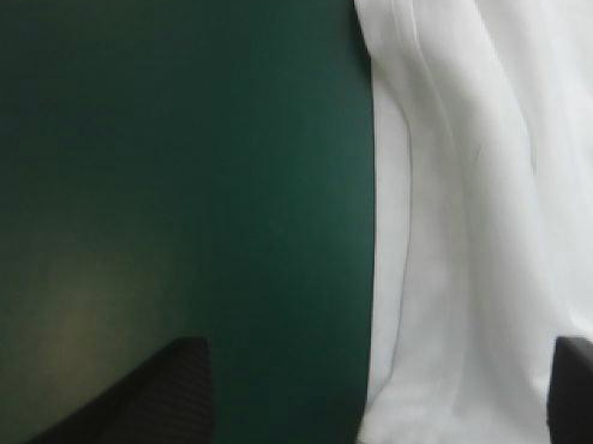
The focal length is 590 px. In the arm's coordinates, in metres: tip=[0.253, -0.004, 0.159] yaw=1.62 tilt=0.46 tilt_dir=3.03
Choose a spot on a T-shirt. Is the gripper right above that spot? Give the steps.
T-shirt: pixel (564, 180)
Going straight down, the gripper lands at: (365, 336)
Gap right in the picture ≈ 0.068 m
Gap up in the picture ≈ 0.052 m
Picture right, in the arm's axes = (cos(yaw), sin(yaw)) = (cos(1.62), sin(1.62)) = (-0.049, 0.999)
Picture up, in the arm's axes = (-sin(yaw), cos(yaw)) = (-0.999, -0.049)
Move = gap right × picture right + gap up × picture up = 0.068 × (-0.049, 0.999) + 0.052 × (-0.999, -0.049) = (-0.055, 0.065) m
Target = tip + move = (0.253, -0.004) + (-0.055, 0.065) = (0.198, 0.061) m
Length of the move = √((-0.055)² + 0.065²) = 0.085 m
Lined up (within 0.02 m)? 0.085 ≥ 0.02, so no
